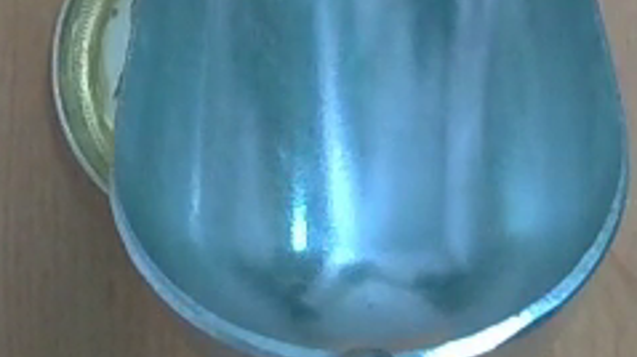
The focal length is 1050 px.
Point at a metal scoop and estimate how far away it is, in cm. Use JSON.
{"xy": [374, 123], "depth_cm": 11.9}
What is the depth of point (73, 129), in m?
0.265
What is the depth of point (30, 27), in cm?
27.5
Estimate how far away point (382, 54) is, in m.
0.122
